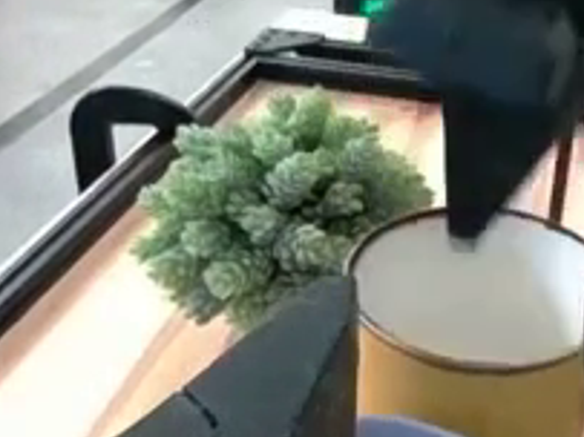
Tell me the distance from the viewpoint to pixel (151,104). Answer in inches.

The depth is 29.5 inches.

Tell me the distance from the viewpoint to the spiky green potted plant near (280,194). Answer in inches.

The depth is 18.1 inches.

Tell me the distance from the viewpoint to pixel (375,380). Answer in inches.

The depth is 12.1 inches.

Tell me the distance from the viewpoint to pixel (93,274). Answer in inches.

The depth is 24.2 inches.

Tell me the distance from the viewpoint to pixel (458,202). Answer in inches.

The depth is 13.0 inches.

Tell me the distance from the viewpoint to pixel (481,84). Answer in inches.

The depth is 9.6 inches.

